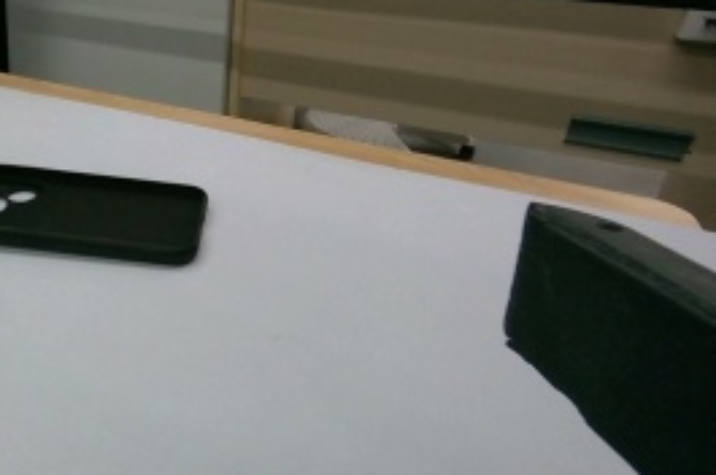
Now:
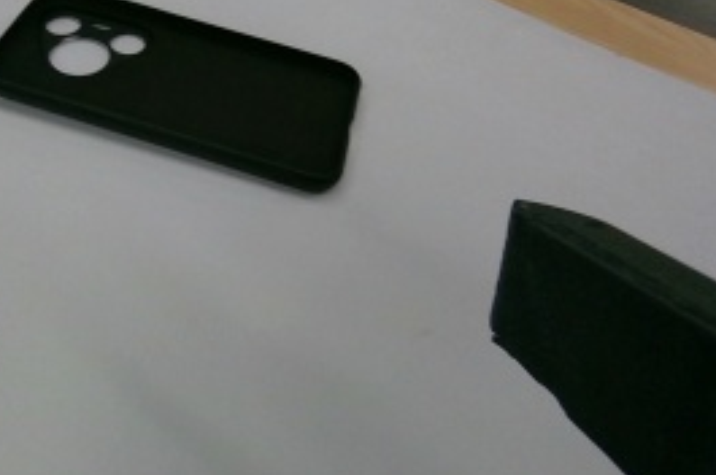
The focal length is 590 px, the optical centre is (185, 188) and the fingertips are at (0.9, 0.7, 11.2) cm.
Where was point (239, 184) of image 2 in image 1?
[117, 266]
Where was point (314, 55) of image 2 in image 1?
[169, 184]
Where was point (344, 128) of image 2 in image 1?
[197, 223]
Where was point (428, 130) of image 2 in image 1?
[265, 222]
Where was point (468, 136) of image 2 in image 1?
[298, 223]
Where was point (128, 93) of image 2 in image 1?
[23, 221]
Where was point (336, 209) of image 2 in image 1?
[197, 274]
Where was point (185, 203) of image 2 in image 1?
[74, 282]
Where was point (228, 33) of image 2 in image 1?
[100, 178]
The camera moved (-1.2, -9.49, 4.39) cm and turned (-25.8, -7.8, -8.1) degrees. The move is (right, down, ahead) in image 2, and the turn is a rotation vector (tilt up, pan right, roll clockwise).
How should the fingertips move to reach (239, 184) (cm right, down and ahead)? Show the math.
Same point in image 1: (117, 266)
Lens distortion: small
With the camera's turn undone = (117, 266) rotated by (25.8, 7.8, 8.1) degrees = (206, -11)
Shift in y = -11 - 184 = -195 px
Pixels from centre = -11 - 188 = -199 px
Depth = (focal length * move down - pixels from centre * move ahead) / shift = (590 * (-9.49) - (-199) * 4.39) / (-195) = (-5599.1 - (-873.61)) / (-195) = -4725.49 / (-195) = 24.2 cm
Right of the camera = (x - centre x) * depth / focal length = (239 - 185) * 24.2 / 590 = 2.2 cm
Down from the camera = (y - centre y) * depth / focal length = (184 - 188) * 24.2 / 590 = -0.2 cm
Offset = (right, down, depth) - fingertips = (2.2, -0.2, 24.2) - (0.9, 0.7, 11.2) = (1.3, -0.9, 13.0) cm
Between the fingers? no
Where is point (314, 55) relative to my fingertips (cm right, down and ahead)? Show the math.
Same point in image 1: (169, 184)
Lens distortion: small
With the camera's turn undone = (169, 184) rotated by (25.8, 7.8, 8.1) degrees = (275, -99)
Shift in y = -99 - 55 = -154 px
Pixels from centre = -99 - 188 = -287 px
Depth = (focal length * move down - pixels from centre * move ahead) / shift = (590 * (-9.49) - (-287) * 4.39) / (-154) = (-5599.1 - (-1259.93)) / (-154) = -4339.17 / (-154) = 28.2 cm
Right of the camera = (x - centre x) * depth / focal length = (314 - 185) * 28.2 / 590 = 6.2 cm
Down from the camera = (y - centre y) * depth / focal length = (55 - 188) * 28.2 / 590 = -6.4 cm
Offset = (right, down, depth) - fingertips = (6.2, -6.4, 28.2) - (0.9, 0.7, 11.2) = (5.3, -7.1, 17.0) cm
Between the fingers? no
